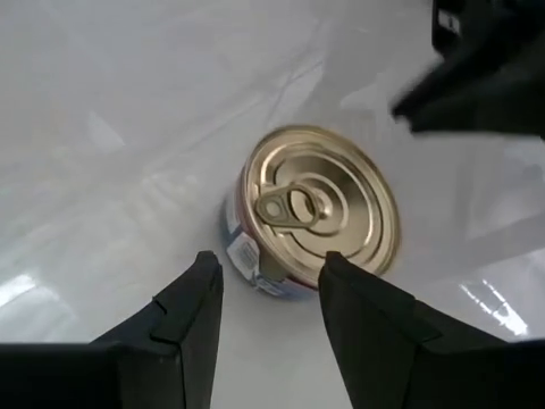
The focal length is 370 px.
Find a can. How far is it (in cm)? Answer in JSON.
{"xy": [311, 208], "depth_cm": 17.7}
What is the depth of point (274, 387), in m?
0.18
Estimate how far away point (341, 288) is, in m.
0.09
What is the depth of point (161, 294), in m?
0.08
